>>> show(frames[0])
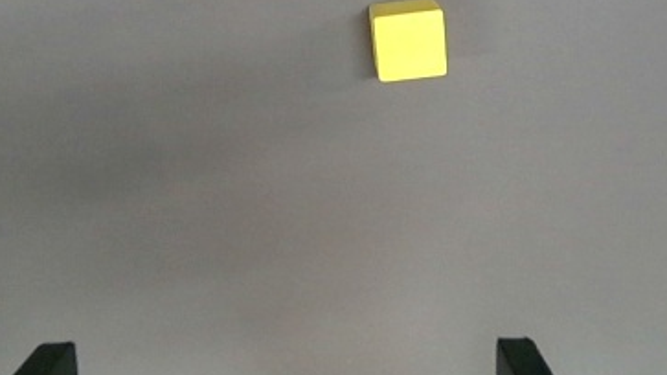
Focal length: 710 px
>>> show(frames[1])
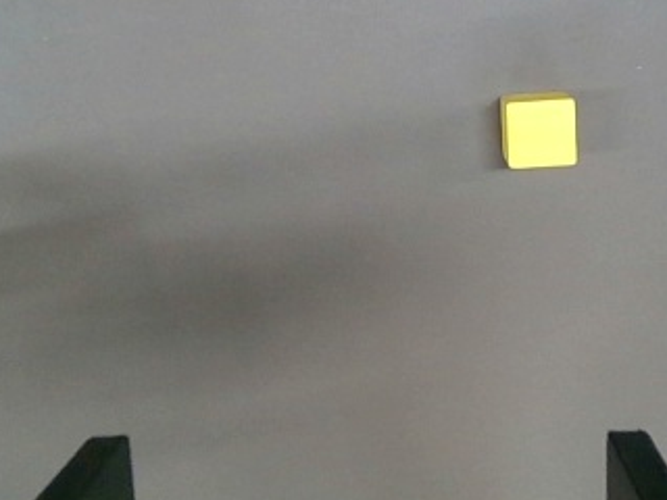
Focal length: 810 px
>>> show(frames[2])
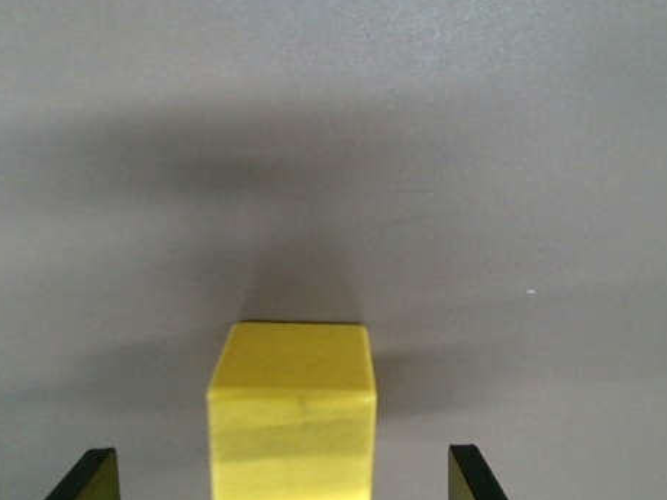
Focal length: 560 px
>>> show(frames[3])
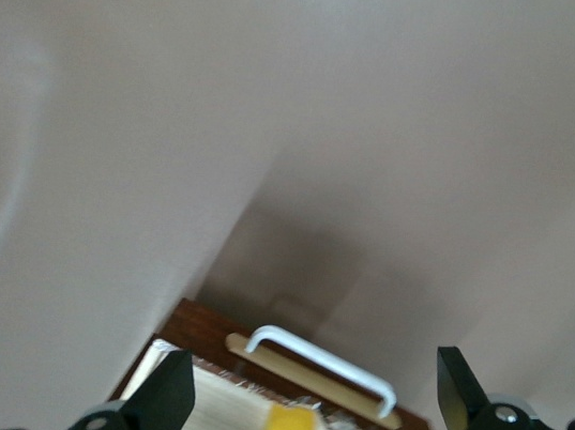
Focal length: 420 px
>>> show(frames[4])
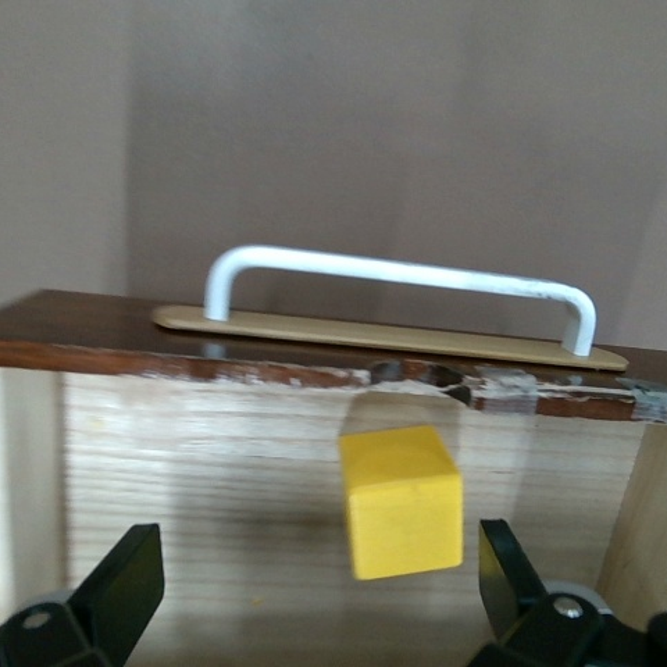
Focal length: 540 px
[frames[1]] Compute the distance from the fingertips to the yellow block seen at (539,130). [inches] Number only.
17.3
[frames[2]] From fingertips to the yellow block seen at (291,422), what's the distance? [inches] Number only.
0.4
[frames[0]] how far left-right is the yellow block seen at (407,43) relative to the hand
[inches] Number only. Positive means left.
-2.6
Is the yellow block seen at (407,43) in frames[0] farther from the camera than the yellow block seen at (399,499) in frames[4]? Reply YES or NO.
YES.
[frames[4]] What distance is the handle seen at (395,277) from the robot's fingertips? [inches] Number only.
4.0
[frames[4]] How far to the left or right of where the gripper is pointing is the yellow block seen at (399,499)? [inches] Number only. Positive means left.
-1.1
